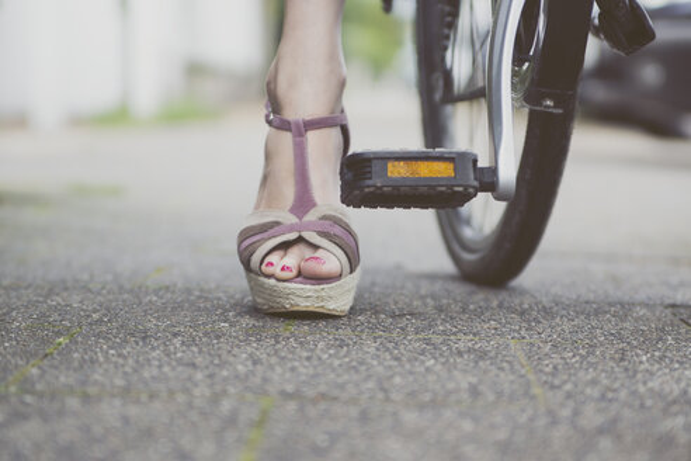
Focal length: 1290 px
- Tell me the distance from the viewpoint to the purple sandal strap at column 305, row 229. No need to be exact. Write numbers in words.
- One hundred centimetres
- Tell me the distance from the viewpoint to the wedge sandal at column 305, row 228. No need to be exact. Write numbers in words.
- One hundred centimetres
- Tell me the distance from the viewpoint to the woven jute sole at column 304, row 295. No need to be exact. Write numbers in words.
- Ninety-seven centimetres
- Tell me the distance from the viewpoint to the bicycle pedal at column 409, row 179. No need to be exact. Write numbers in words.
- Ninety-one centimetres
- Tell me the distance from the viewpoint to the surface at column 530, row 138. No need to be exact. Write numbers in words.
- One hundred three centimetres
